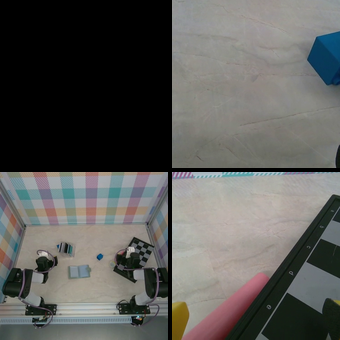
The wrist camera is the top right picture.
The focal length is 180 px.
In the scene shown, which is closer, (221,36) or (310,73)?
(310,73)

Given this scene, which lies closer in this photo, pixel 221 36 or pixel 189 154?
pixel 189 154

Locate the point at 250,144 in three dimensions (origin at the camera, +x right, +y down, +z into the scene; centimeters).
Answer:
(-0.4, 4.7, 13.8)

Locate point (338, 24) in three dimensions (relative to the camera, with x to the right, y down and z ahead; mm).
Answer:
(110, -81, 244)

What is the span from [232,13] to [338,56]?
0.15 meters

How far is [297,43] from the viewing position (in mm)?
215

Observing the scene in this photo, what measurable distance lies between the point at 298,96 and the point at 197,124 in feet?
0.31

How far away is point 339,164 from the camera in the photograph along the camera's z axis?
0.300ft

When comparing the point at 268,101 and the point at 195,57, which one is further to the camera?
the point at 195,57

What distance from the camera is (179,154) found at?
5.09 inches

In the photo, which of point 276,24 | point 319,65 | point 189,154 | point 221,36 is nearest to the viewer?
point 189,154

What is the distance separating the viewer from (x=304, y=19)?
0.25m

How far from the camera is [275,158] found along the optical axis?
133 millimetres

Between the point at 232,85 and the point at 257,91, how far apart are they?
0.03 metres

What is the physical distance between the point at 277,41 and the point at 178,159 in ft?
0.53

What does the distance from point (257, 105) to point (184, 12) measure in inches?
6.93

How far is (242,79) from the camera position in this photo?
0.18 m

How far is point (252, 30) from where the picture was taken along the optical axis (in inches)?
8.88

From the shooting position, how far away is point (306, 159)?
0.440 feet

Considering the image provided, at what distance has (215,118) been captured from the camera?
0.15 m

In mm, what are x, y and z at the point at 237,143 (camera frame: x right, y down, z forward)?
(-14, 47, 138)

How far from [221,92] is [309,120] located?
0.08 meters

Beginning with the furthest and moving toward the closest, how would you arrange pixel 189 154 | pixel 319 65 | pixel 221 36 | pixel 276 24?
pixel 276 24, pixel 221 36, pixel 319 65, pixel 189 154
